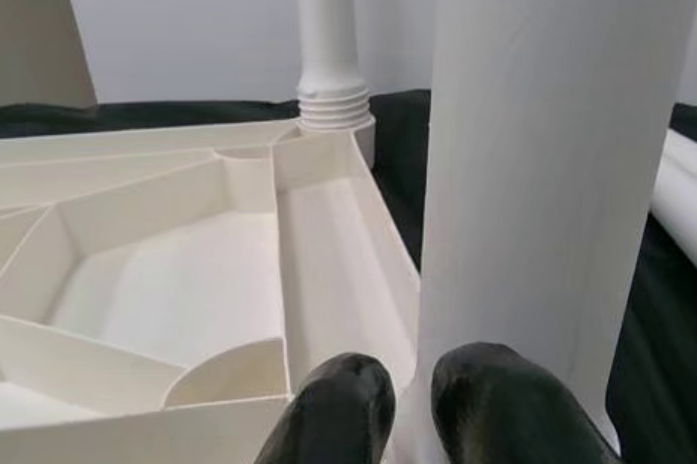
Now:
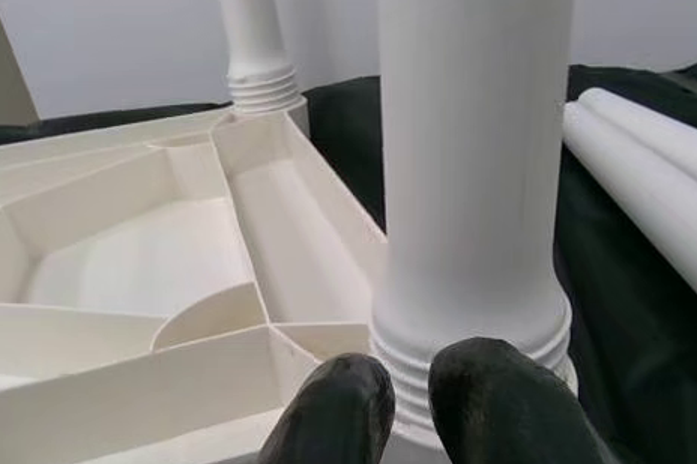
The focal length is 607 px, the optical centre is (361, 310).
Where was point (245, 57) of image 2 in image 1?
[318, 70]
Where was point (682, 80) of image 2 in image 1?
out of view
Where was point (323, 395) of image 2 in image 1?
on the gripper
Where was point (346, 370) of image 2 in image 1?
on the gripper
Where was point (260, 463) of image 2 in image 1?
on the gripper
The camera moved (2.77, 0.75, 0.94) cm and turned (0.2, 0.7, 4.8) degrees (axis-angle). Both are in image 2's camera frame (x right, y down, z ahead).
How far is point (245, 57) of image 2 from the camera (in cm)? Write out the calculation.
In image 1: (318, 70)
Lens distortion: small
With the camera's turn undone = (318, 70) rotated by (-0.2, -0.7, -4.8) degrees = (291, 77)
Shift in x = 291 - 245 = 46 px
Pixels from centre = 291 - 361 = -70 px
Depth = (focal length · move right - pixels from centre · move ahead) / shift = (607 · 2.77 - (-70) · 0.94) / 46 = (1681.39 - (-65.8)) / 46 = 1747.19 / 46 = 38.0 cm
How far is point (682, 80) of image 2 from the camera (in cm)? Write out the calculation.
In image 1: out of view, so can't triangulate
Depth ≈ 44.4 cm
